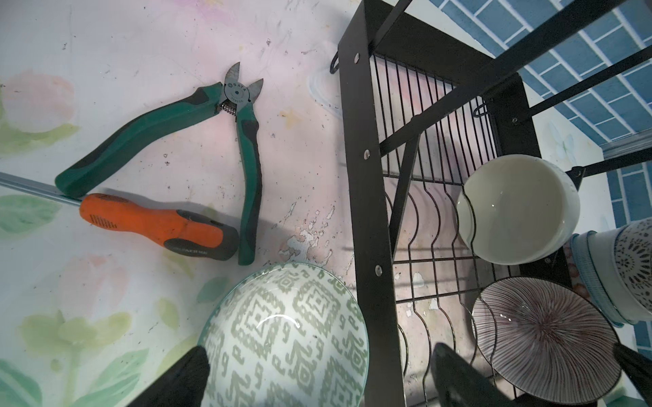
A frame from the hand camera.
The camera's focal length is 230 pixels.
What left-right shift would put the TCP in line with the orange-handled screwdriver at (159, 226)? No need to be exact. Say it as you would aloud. four inches left
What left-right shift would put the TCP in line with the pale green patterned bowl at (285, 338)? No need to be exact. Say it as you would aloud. one inch left
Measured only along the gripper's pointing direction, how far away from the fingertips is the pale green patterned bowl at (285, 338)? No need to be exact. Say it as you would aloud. three inches
